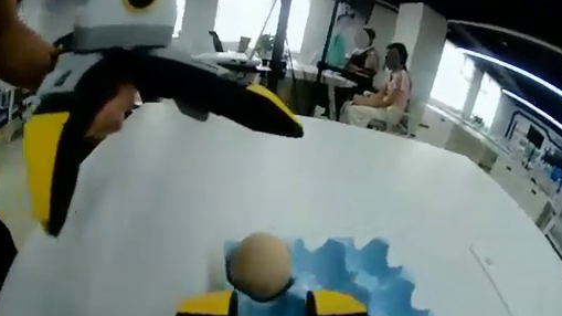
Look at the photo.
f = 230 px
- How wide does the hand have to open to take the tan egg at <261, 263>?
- ~3.8 centimeters
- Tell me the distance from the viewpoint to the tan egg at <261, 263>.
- ~13.1 centimeters
